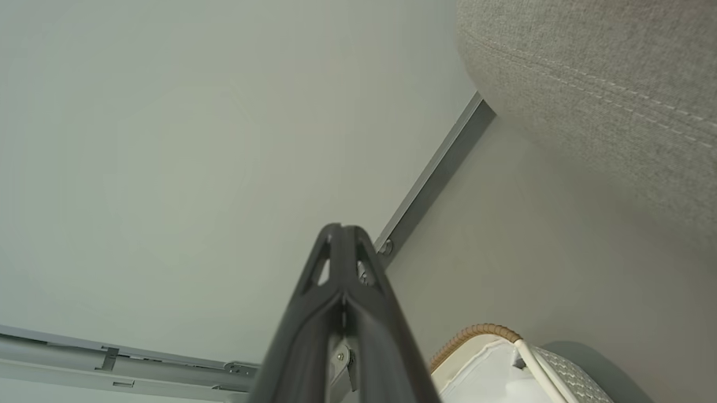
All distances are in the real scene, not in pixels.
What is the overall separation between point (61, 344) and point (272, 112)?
64.6 cm

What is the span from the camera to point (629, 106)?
0.189m

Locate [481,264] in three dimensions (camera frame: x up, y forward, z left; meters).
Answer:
(-0.105, 0.651, -0.201)

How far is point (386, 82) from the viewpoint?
0.626 meters

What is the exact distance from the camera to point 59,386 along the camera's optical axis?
0.611 meters

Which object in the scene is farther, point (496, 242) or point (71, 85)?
point (496, 242)

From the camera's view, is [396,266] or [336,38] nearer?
[336,38]

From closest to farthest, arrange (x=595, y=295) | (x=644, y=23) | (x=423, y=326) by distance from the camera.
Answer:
(x=644, y=23)
(x=595, y=295)
(x=423, y=326)

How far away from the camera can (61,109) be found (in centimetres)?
51.7

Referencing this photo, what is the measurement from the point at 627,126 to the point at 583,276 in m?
0.373

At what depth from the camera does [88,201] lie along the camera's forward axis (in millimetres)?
599

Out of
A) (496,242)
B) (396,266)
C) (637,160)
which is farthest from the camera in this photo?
(396,266)

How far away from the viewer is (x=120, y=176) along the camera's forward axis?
1.948 ft

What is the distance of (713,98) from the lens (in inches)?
5.99

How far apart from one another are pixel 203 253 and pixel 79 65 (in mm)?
368

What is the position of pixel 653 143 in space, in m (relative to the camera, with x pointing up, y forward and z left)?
(0.026, 0.182, -0.134)

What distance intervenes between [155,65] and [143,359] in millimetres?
627

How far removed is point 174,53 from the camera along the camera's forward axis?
1.722 ft

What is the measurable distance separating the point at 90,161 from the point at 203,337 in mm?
450

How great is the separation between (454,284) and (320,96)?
0.393 m

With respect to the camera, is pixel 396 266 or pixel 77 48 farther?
pixel 396 266

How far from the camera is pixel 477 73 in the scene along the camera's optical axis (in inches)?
13.29

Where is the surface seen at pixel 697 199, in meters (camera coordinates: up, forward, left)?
(0.001, 0.174, -0.147)
